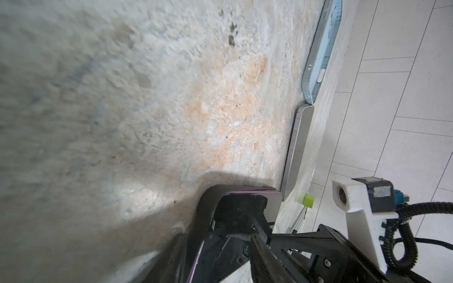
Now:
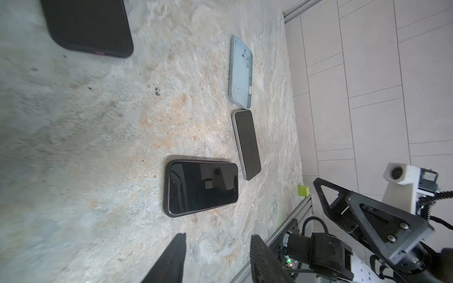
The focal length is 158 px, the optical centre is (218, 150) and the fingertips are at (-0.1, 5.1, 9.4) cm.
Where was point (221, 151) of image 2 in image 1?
[272, 165]
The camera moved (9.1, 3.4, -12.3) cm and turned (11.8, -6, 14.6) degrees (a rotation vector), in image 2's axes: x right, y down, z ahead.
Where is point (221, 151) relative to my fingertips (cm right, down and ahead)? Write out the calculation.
In image 1: (272, 165)
Lens distortion: small
With the camera's turn undone = (272, 165) rotated by (-11.8, 6, -14.6) degrees = (300, 182)
Parallax in x = 300 - 221 = 79 px
Pixels from centre = 300 - 218 = 82 px
Depth = (focal length * move right - pixels from centre * move ahead) / parallax = (158 * 9.1 - 82 * (-12.3)) / 79 = (1437.8 - (-1008.6)) / 79 = 2446.4 / 79 = 31.0 cm
Right of the camera = (x - centre x) * depth / focal length = (221 - 218) * 31.0 / 158 = 0.6 cm
Down from the camera = (y - centre y) * depth / focal length = (151 - 150) * 31.0 / 158 = 0.2 cm
Offset = (right, down, depth) - fingertips = (0.6, 0.2, 31.0) - (-0.1, 5.1, 9.4) = (0.7, -4.9, 21.6) cm
Is that point where the fingertips would close? no
